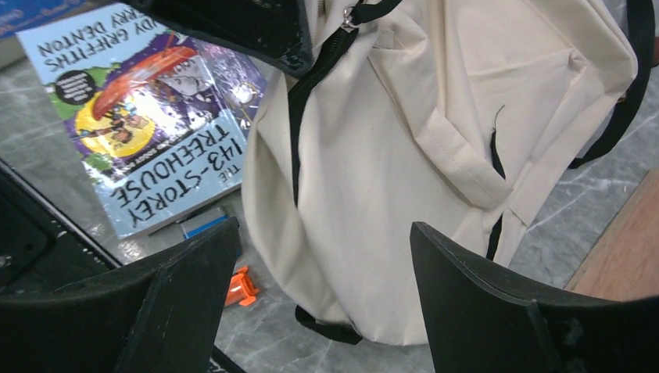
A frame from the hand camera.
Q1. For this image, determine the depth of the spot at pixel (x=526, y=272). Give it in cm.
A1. 38.7 cm.

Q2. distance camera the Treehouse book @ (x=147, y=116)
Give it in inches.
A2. 11.8 in.

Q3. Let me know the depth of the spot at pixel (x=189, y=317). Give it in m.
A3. 0.101 m.

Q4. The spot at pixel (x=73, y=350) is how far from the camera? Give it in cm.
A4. 5.9 cm.

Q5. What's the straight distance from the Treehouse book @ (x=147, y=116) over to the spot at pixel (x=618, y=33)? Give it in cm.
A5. 48.4 cm.

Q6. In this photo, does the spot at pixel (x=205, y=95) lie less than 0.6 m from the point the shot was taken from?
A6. Yes.

